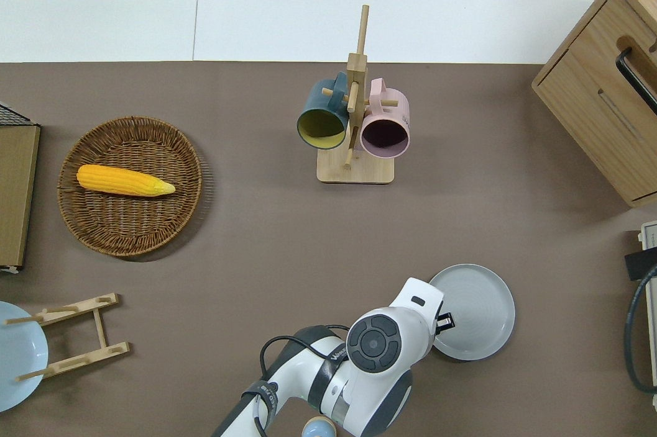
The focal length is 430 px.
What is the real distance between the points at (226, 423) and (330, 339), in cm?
17.7
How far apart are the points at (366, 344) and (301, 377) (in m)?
0.117
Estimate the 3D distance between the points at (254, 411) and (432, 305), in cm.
29.4
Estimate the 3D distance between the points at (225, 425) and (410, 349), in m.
0.230
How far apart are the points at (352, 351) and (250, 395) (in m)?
0.132
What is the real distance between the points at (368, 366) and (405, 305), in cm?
16.2
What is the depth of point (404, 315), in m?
0.572
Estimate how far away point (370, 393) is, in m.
0.535
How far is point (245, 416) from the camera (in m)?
0.489
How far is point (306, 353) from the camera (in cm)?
58.7
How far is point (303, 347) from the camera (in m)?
0.591
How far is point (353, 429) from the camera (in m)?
0.553
